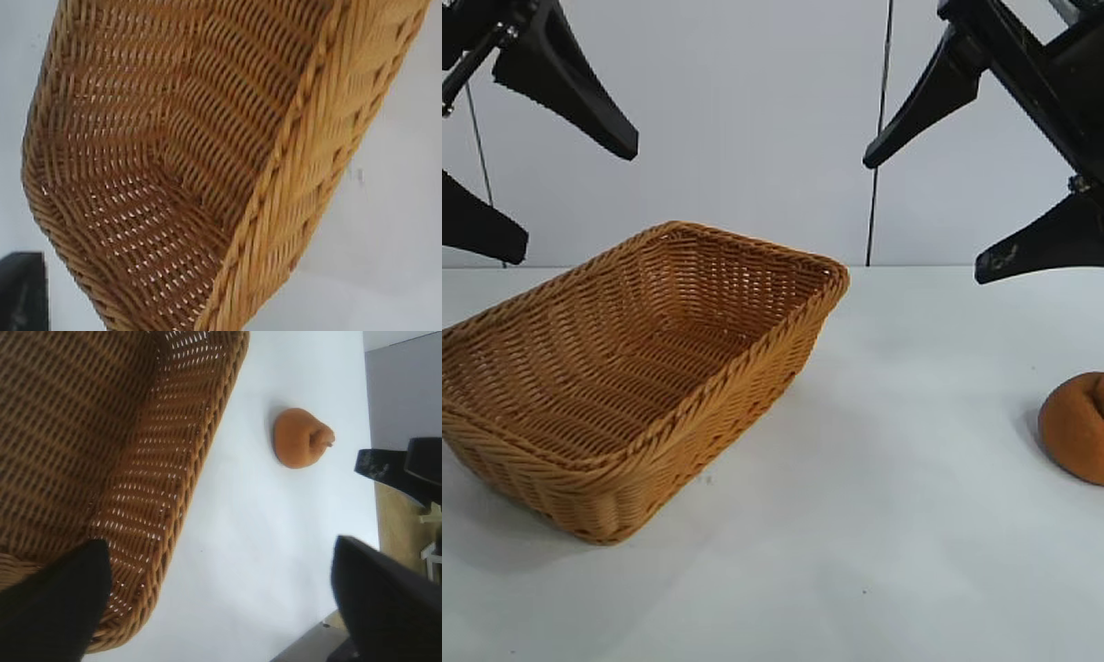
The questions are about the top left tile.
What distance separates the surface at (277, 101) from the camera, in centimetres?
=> about 35.2 centimetres
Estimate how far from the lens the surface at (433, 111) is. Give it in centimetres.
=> about 28.5 centimetres
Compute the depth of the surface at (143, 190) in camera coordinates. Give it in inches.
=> about 16.2 inches
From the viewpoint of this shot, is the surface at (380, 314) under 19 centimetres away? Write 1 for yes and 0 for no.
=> 0
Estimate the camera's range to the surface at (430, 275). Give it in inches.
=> about 11.5 inches
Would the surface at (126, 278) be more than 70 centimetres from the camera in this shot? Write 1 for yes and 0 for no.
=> 0
